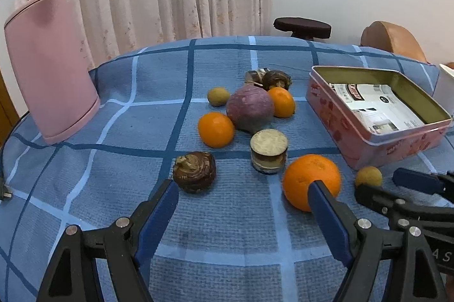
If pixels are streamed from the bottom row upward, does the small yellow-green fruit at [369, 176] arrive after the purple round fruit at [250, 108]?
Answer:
no
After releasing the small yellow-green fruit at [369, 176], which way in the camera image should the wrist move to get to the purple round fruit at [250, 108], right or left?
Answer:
left
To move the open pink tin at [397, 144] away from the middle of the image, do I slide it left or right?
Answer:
right
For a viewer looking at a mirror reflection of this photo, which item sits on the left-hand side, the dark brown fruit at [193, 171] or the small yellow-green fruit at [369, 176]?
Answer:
the small yellow-green fruit
